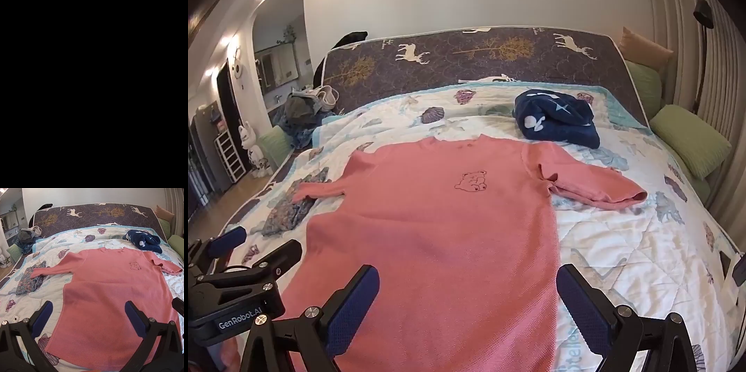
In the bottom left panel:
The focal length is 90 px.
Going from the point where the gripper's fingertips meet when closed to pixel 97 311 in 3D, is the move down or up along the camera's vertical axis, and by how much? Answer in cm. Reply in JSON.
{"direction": "down", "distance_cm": 5.0}

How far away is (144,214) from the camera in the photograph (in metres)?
0.828

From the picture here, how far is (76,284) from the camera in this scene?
0.877ft

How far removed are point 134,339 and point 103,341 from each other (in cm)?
7.1

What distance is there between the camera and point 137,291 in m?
0.234

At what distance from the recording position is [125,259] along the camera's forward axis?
1.217 feet

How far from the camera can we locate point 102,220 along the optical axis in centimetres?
89.3

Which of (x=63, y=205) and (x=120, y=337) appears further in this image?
(x=63, y=205)

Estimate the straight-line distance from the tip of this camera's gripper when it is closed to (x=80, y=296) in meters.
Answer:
0.120

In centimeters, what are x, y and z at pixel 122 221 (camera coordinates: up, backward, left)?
(72.0, -86.7, -38.6)

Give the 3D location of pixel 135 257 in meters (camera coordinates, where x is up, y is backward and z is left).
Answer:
(0.106, -0.375, -0.209)

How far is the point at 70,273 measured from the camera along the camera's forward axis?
368 mm

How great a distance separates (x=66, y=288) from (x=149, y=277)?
289mm

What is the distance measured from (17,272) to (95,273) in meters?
0.808

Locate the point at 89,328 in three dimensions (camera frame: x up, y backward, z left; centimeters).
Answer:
(-11.6, -18.6, 0.6)

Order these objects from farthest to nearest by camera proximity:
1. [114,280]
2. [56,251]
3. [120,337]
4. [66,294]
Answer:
[56,251] → [114,280] → [66,294] → [120,337]

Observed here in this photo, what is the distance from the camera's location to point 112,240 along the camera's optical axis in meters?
0.554

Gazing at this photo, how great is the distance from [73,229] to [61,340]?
1080 millimetres

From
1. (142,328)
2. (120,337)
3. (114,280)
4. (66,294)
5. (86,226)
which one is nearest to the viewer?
(142,328)

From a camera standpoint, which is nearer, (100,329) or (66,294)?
(100,329)

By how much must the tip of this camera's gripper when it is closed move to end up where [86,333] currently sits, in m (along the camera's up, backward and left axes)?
(-0.095, -0.047, 0.005)

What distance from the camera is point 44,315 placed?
8.2 cm

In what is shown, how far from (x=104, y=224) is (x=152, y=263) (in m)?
0.807

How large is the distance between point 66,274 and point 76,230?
0.724m

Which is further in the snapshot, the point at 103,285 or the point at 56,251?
the point at 56,251

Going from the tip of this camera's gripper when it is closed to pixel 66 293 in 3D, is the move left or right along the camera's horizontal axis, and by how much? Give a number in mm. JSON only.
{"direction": "left", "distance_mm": 68}

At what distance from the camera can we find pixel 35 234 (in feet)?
2.764
